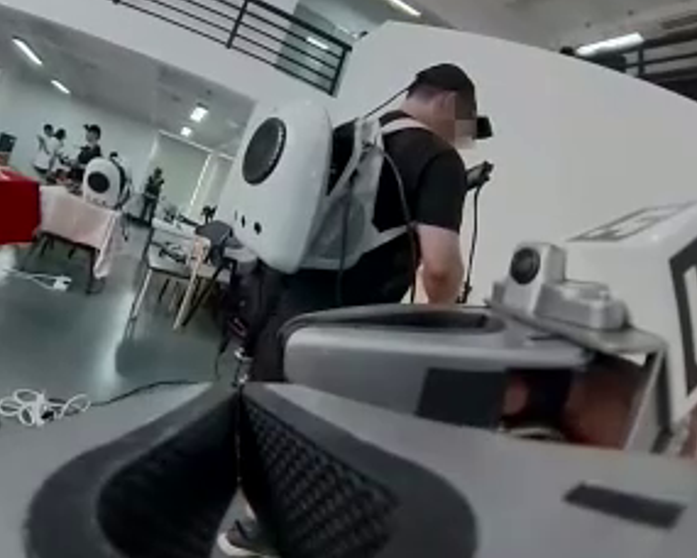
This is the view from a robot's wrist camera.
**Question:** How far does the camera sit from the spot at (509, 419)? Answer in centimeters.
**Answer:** It's about 12.7 cm away.

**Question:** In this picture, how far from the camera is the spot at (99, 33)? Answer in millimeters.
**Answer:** Estimated at 2963 mm.

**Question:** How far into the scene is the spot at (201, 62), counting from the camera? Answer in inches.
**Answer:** Around 145.9 in.

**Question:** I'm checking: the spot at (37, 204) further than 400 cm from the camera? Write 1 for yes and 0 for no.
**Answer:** 0

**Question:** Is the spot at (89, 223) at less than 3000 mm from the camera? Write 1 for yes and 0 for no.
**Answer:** 1

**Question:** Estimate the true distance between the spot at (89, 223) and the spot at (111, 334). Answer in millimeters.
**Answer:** About 878 mm, straight-line.

